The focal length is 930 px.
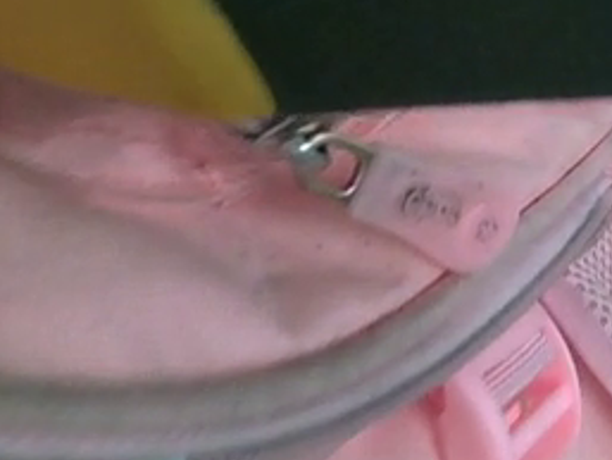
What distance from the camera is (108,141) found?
0.315 feet

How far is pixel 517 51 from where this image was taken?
2.12 inches

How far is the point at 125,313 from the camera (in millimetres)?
93

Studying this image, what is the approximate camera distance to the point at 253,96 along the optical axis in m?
0.06

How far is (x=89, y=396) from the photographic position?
0.09 meters

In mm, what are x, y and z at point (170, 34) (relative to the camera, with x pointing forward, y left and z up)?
(55, 8, 11)

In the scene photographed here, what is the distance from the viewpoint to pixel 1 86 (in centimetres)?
8.8

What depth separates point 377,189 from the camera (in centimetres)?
11.6

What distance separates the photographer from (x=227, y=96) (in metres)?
0.06

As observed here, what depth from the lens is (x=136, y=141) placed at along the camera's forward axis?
0.322 feet

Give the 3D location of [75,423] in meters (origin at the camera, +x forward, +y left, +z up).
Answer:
(0.088, 0.022, -0.018)

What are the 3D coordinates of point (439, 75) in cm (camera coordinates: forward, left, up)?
(5.5, -0.8, 0.9)
